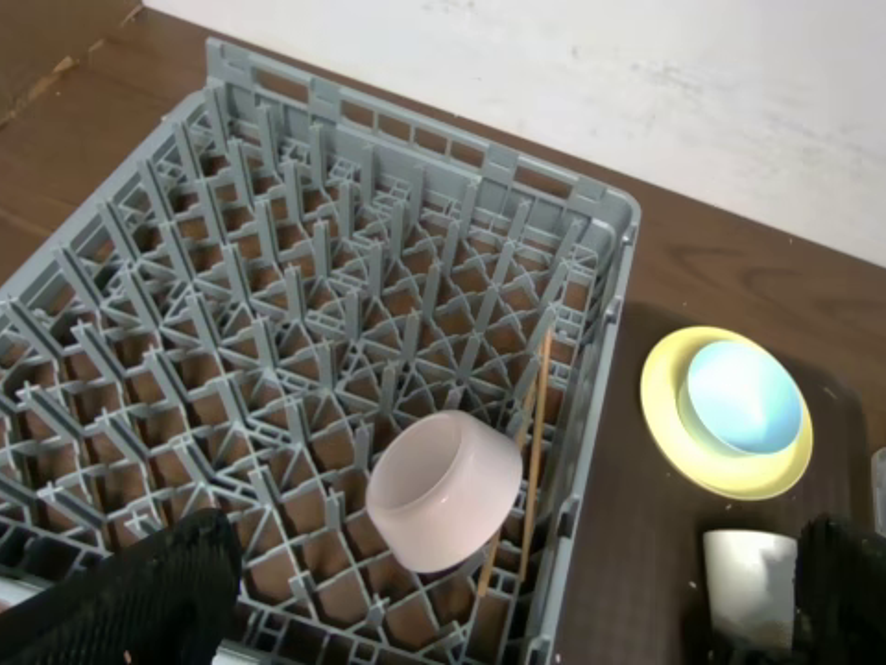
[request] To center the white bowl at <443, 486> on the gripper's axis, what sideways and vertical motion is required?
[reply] 1.7 in to the left / 7.6 in down
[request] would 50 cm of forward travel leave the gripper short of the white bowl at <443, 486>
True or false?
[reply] false
